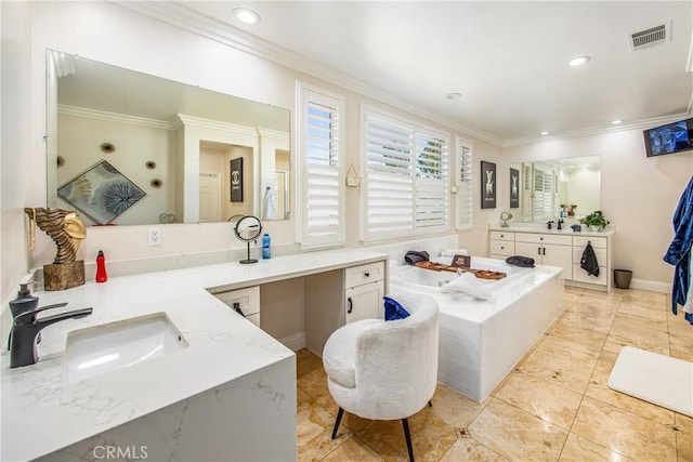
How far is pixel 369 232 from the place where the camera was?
3.20 meters

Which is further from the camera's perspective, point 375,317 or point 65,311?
point 375,317

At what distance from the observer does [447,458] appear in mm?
1521

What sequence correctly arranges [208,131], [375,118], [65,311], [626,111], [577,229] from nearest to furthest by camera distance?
1. [65,311]
2. [208,131]
3. [375,118]
4. [626,111]
5. [577,229]

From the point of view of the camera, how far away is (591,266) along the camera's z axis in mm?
4277

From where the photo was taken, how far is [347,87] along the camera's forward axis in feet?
9.47

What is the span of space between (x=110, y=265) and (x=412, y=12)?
2.43 metres

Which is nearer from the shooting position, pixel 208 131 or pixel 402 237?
pixel 208 131

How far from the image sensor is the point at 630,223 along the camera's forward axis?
4.48 meters

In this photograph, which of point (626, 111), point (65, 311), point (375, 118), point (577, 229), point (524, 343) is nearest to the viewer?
point (65, 311)

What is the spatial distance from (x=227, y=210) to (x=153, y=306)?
1.07 metres

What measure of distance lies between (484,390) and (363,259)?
1198 millimetres

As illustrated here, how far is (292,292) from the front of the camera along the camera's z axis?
263cm

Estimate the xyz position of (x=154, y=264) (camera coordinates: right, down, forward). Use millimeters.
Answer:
(-1202, 210, 1869)

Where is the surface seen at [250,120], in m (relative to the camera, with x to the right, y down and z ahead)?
(-0.73, -0.84, 2.28)

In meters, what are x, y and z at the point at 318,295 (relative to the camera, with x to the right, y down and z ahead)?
(-0.23, 0.54, 2.50)

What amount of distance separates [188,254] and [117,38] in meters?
1.34

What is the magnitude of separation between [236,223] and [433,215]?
2731 mm

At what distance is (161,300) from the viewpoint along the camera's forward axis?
1.32 m

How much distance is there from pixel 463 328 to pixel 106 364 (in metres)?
1.90

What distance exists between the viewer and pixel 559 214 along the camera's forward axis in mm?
5070

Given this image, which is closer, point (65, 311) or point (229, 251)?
point (65, 311)

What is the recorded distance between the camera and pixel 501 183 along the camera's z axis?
5598 mm
